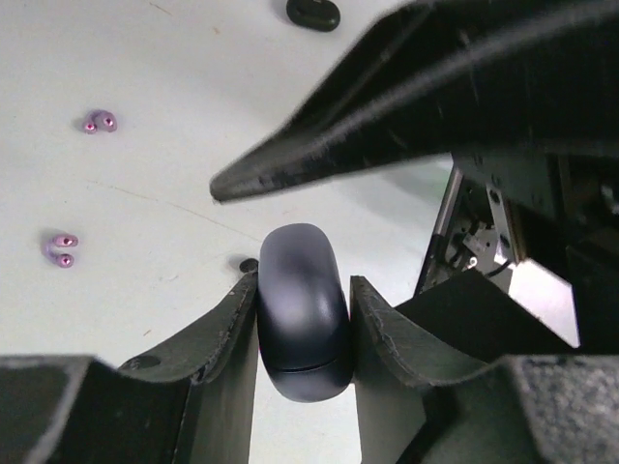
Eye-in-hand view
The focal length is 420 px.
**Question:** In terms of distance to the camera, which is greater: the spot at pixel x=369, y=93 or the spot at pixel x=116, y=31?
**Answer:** spot at pixel x=116, y=31

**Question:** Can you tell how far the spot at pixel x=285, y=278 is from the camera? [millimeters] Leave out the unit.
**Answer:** 125

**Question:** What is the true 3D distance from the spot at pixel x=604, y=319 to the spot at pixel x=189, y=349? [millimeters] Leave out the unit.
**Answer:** 110

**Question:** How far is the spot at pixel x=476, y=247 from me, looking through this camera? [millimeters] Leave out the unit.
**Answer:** 509

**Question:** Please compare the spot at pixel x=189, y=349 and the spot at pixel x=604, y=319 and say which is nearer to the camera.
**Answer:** spot at pixel x=189, y=349

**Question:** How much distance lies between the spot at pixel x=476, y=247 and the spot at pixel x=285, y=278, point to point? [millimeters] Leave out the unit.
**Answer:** 439

